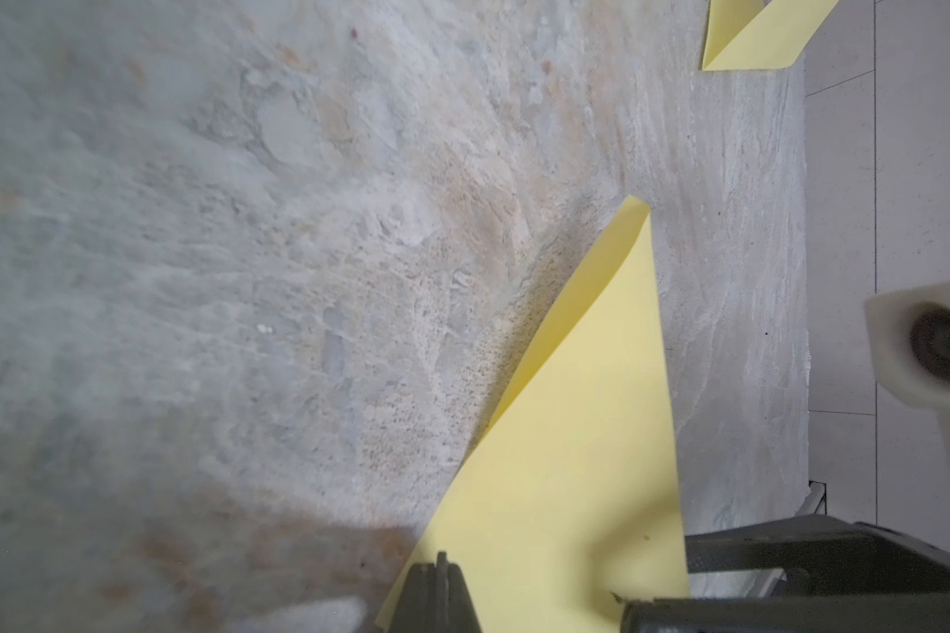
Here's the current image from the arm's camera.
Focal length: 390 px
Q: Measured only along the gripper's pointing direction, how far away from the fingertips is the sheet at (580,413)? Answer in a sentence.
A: Counting only the direction the gripper points, the sheet at (580,413) is ahead of the jaw tips by 34mm.
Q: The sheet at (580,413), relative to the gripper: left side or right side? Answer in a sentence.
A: From the hand's current position, the sheet at (580,413) is to the right.
